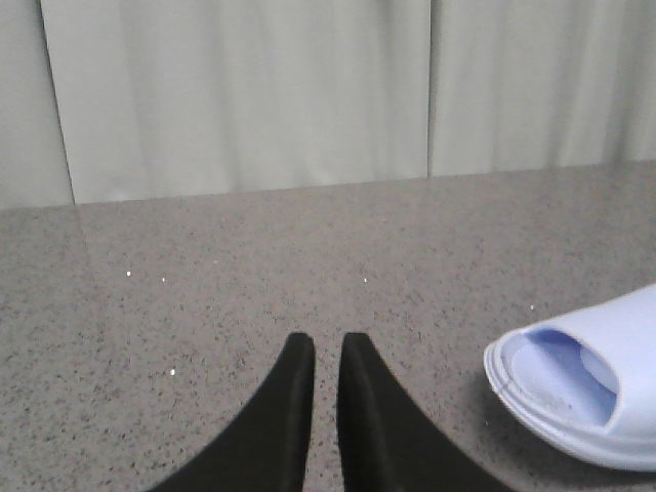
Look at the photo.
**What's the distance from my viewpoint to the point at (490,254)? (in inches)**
18.0

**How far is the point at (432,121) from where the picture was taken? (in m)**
0.648

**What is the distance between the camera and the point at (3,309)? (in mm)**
386

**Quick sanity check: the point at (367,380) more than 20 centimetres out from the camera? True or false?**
false

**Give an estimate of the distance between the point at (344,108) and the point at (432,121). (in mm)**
117

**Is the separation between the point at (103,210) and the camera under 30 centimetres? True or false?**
false

